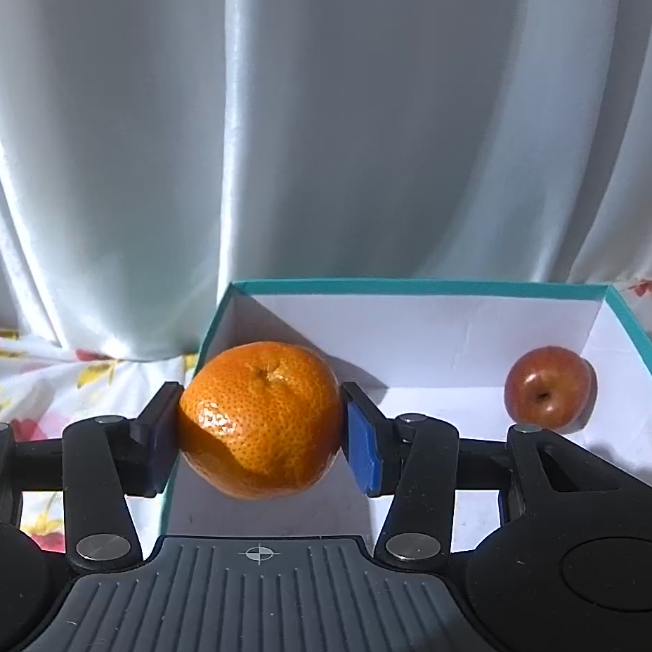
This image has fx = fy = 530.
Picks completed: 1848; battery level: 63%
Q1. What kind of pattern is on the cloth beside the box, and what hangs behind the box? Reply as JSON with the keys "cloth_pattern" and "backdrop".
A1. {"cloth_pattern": "floral", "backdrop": "curtain"}

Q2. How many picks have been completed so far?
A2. So far, 1848 picks have been completed.

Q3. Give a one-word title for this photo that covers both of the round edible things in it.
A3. Fruit

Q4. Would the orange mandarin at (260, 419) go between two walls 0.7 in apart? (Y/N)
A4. N

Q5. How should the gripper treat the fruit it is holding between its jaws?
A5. Hold it firmly enough not to drop it, but gently enough not to bruise or squash it.

